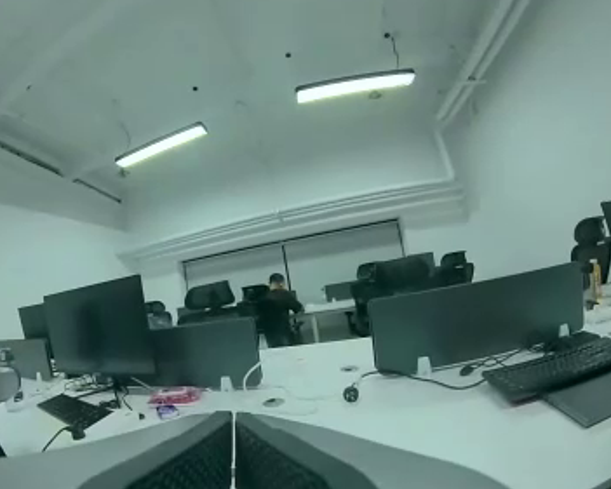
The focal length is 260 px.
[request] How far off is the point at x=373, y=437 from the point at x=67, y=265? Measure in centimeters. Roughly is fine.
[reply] About 380 cm apart.
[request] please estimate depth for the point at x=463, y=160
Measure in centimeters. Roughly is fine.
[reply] It's about 349 cm away.
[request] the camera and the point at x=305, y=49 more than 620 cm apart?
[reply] No.
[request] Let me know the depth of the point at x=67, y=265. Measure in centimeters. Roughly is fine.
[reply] 250 cm or so.
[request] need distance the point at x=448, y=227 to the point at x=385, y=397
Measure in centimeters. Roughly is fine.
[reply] They're about 373 cm apart.
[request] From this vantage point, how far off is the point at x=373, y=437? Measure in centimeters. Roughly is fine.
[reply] It's roughly 47 cm from the lens.
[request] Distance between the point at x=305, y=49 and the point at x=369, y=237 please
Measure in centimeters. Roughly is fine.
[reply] It comes to 264 cm.
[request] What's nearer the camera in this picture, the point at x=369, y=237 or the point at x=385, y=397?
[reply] The nearer one is the point at x=385, y=397.
